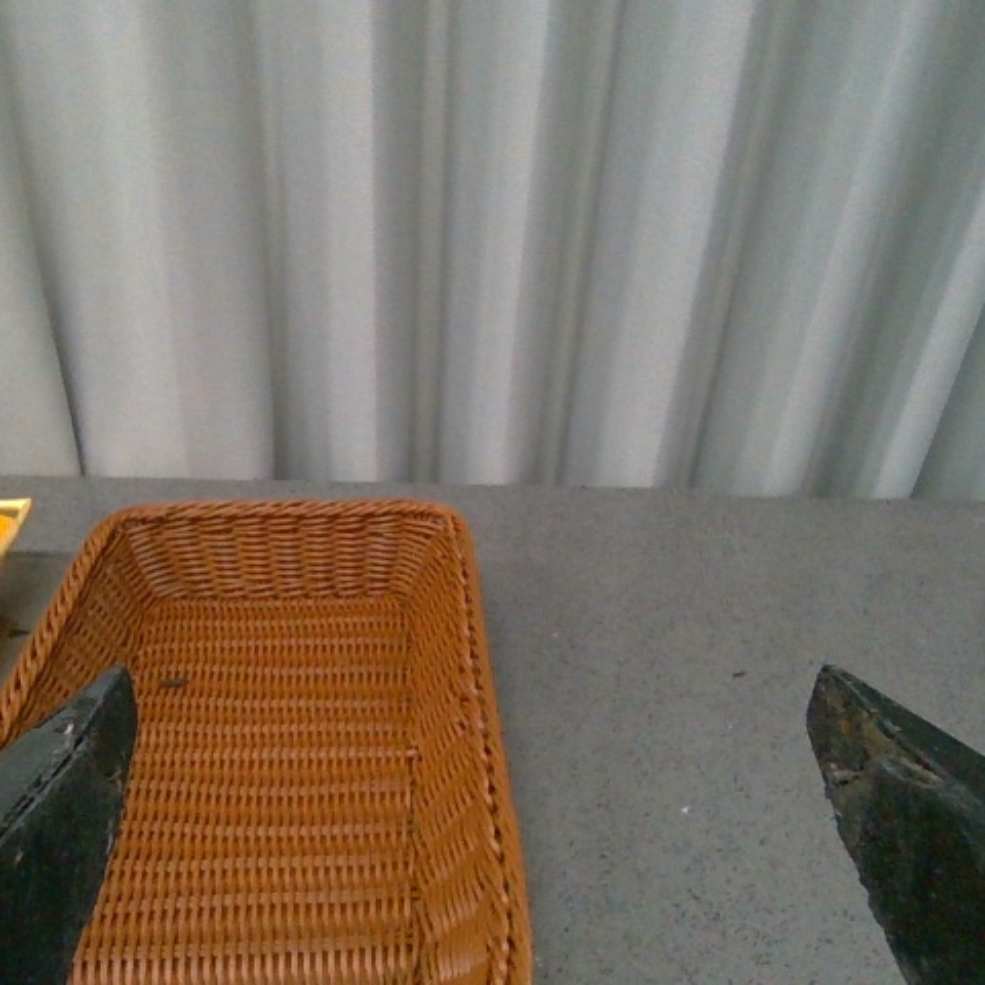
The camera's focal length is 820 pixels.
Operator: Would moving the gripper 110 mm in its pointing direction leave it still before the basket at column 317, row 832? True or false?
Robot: true
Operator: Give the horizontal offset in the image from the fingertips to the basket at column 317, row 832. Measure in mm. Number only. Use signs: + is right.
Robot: -44
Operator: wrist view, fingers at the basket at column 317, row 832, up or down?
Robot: down
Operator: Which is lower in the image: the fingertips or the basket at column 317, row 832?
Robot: the basket at column 317, row 832
